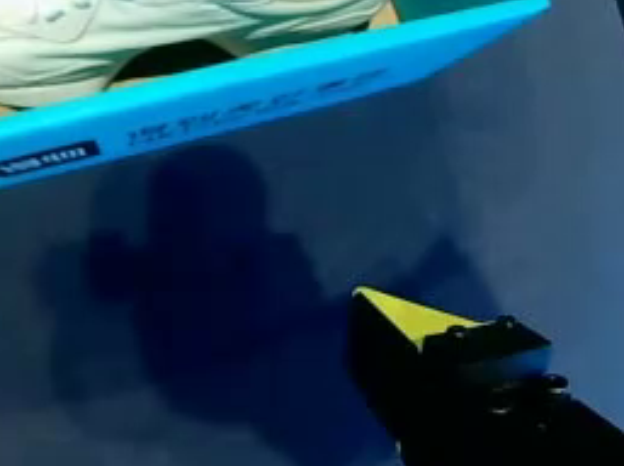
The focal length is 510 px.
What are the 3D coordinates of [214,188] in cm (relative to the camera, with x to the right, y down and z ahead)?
(-6.1, -2.8, 31.5)

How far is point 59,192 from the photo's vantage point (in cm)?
28.2

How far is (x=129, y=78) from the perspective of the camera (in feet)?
0.95

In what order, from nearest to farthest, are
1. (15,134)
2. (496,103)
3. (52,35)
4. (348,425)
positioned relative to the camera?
(15,134) → (52,35) → (348,425) → (496,103)

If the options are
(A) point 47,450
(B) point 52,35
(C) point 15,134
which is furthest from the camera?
(A) point 47,450

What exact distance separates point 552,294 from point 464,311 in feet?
0.33

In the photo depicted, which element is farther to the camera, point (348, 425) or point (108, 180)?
point (348, 425)

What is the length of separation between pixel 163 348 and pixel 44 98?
169mm

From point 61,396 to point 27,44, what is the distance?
0.22 m

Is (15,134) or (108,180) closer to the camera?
(15,134)

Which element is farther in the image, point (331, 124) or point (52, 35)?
point (331, 124)

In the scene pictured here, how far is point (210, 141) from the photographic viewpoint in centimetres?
31.3

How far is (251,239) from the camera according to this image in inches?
12.75

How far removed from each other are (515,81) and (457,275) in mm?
167

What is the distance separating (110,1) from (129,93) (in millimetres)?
72

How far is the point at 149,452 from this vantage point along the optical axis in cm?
30.7

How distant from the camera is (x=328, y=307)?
0.34 m

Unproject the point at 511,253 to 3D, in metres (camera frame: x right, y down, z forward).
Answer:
(0.163, 0.024, 0.398)

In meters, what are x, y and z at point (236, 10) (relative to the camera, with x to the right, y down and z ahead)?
(-0.033, -0.103, 0.220)

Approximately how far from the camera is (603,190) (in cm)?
44.2

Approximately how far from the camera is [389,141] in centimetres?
35.7

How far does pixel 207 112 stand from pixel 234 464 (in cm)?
23.9

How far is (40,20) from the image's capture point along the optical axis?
201 mm
